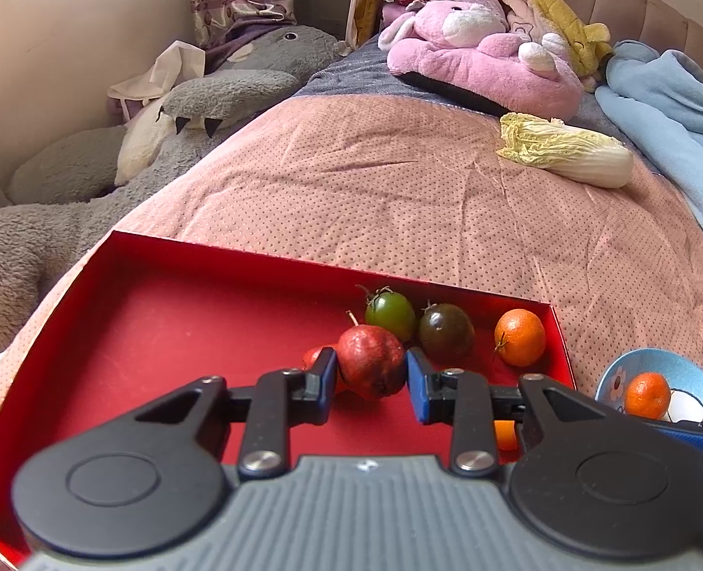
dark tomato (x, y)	[445, 336]
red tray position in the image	[167, 318]
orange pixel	[520, 336]
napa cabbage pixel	[567, 149]
